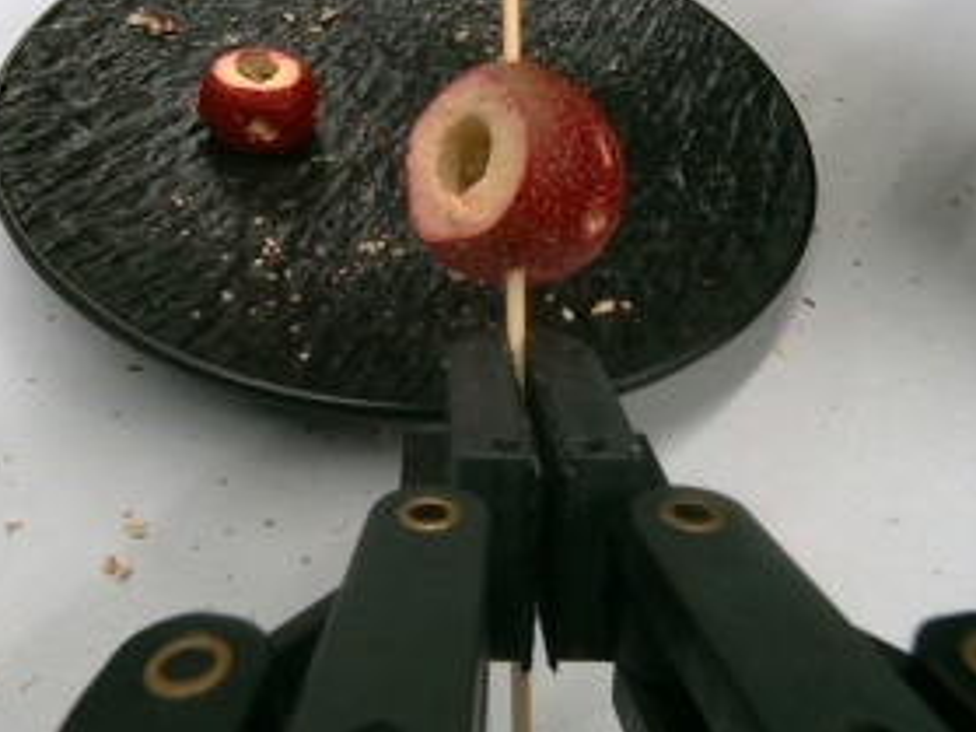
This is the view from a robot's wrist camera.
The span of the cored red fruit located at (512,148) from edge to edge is 1.1 inches.
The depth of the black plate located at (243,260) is 6.6 inches.
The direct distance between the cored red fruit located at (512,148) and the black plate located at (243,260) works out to 3.9 inches.
